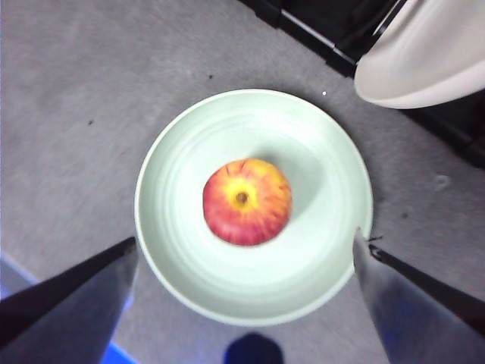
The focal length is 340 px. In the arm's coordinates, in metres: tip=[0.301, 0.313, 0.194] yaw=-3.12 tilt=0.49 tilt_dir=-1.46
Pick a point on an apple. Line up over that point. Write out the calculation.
Apple: at (248, 192)
Where the gripper would land: (254, 235)
Error right in the picture ≈ -0.004 m
Error up in the picture ≈ 0.030 m
Picture right, in the arm's axes = (cos(yaw), sin(yaw)) = (cos(-3.12), sin(-3.12)) = (-1.000, -0.022)
Picture up, in the arm's axes = (-sin(yaw), cos(yaw)) = (0.022, -1.000)
Move = error right × picture right + error up × picture up = -0.004 × (-1.000, -0.022) + 0.030 × (0.022, -1.000) = (0.005, -0.030) m
Target = tip + move = (0.301, 0.313) + (0.005, -0.030) = (0.306, 0.283) m
Distance to move = √(0.005² + (-0.030)²) = 0.030 m
Lined up to begin with (within 0.02 m)? 0.030 ≥ 0.02, so no
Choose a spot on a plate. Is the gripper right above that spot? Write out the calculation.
Plate: at (271, 282)
Where the gripper would land: (254, 235)
Error right in the picture ≈ 0.014 m
Error up in the picture ≈ -0.044 m
Picture right, in the arm's axes = (cos(yaw), sin(yaw)) = (cos(-3.12), sin(-3.12)) = (-1.000, -0.022)
Picture up, in the arm's axes = (-sin(yaw), cos(yaw)) = (0.022, -1.000)
Move = error right × picture right + error up × picture up = 0.014 × (-1.000, -0.022) + (-0.044) × (0.022, -1.000) = (-0.015, 0.044) m
Target = tip + move = (0.301, 0.313) + (-0.015, 0.044) = (0.286, 0.357) m
Distance to move = √((-0.015)² + 0.044²) = 0.046 m
Lined up (within 0.02 m)? 0.046 ≥ 0.02, so no
